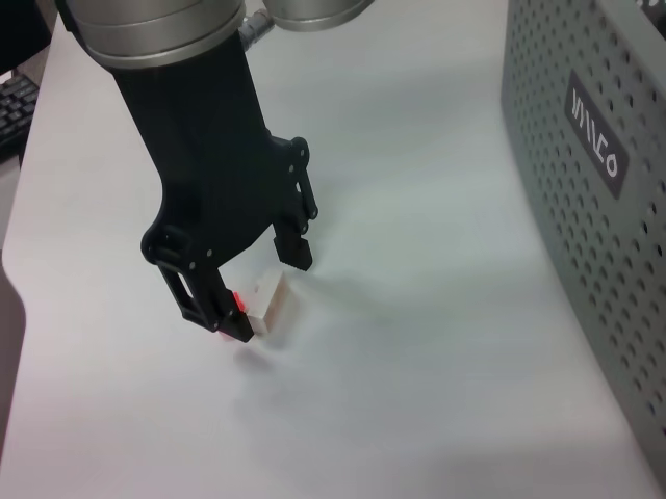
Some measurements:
> From where this photo was taken, how far away is the spot at pixel <138, 444>? In mm, please. Roughly is fine.
297
> Would you say the spot at pixel <165, 84> is behind the spot at pixel <161, 373>, depth-wise, from the camera's view?
No
> The spot at pixel <196, 410> is less than 520 mm from camera, true?
Yes
> Tell me the distance from the viewpoint to the spot at pixel <557, 141>. In mm, please. Roughly is fine.
285
> camera to the spot at pixel <333, 445> distance pls
In mm, please. Roughly is fine.
285
> What's the distance to the spot at pixel <378, 466> from the camera position? In mm, please. Roughly is fine.
277
